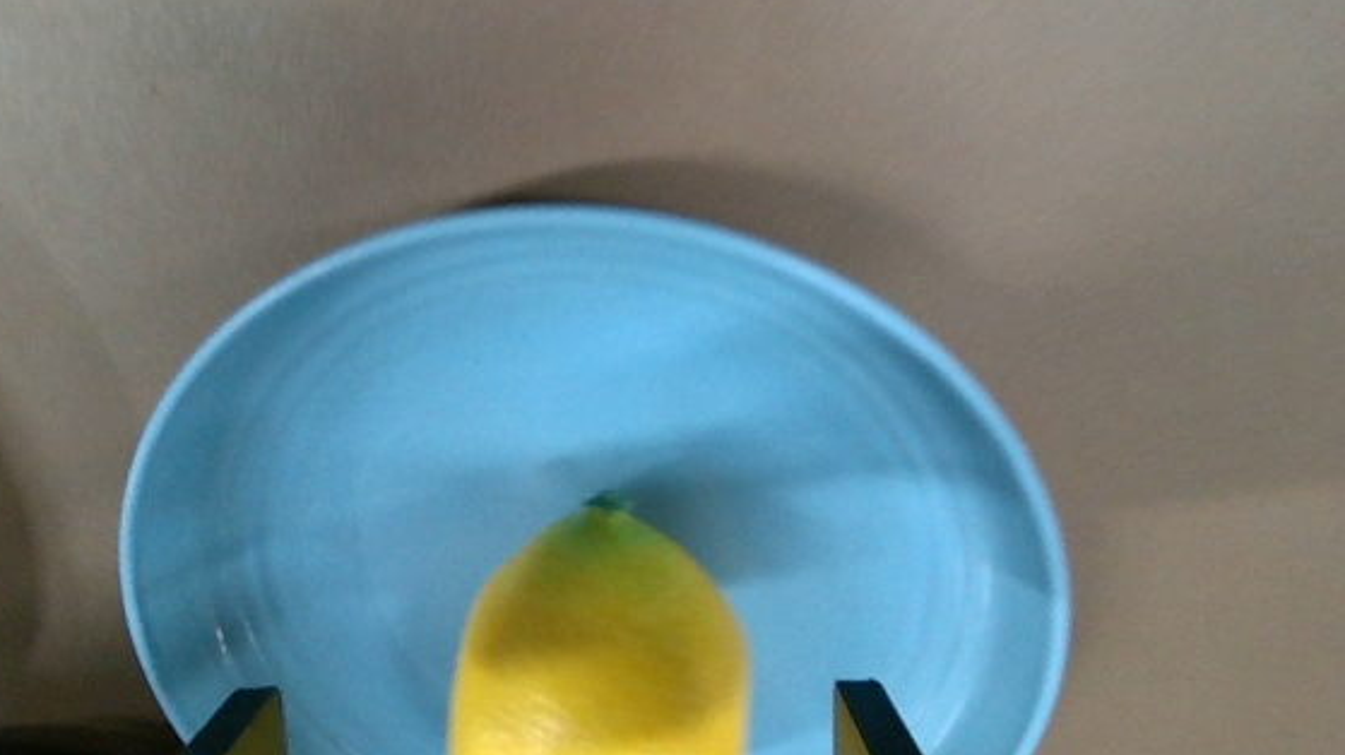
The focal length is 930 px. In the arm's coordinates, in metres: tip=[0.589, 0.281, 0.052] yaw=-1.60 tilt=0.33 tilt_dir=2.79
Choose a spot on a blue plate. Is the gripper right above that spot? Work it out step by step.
Blue plate: at (460, 376)
Spot straight below the gripper: (563, 693)
Error right in the picture ≈ -0.028 m
Error up in the picture ≈ 0.037 m
Picture right, in the arm's axes = (cos(yaw), sin(yaw)) = (cos(-1.60), sin(-1.60)) = (-0.029, -1.000)
Picture up, in the arm's axes = (-sin(yaw), cos(yaw)) = (1.000, -0.029)
Move = error right × picture right + error up × picture up = -0.028 × (-0.029, -1.000) + 0.037 × (1.000, -0.029) = (0.038, 0.027) m
Target = tip + move = (0.589, 0.281) + (0.038, 0.027) = (0.627, 0.308) m
Length of the move = √(0.038² + 0.027²) = 0.047 m
Lined up (within 0.02 m)? 0.047 ≥ 0.02, so no
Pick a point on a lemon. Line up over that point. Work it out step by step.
Lemon: at (605, 672)
Spot straight below the gripper: (563, 693)
Error right in the picture ≈ 0.007 m
Error up in the picture ≈ 0.002 m
Picture right, in the arm's axes = (cos(yaw), sin(yaw)) = (cos(-1.60), sin(-1.60)) = (-0.029, -1.000)
Picture up, in the arm's axes = (-sin(yaw), cos(yaw)) = (1.000, -0.029)
Move = error right × picture right + error up × picture up = 0.007 × (-0.029, -1.000) + 0.002 × (1.000, -0.029) = (0.002, -0.007) m
Target = tip + move = (0.589, 0.281) + (0.002, -0.007) = (0.591, 0.274) m
Length of the move = √(0.002² + (-0.007)²) = 0.007 m
Lined up before moving (within 0.02 m)? 0.007 < 0.02, so yes
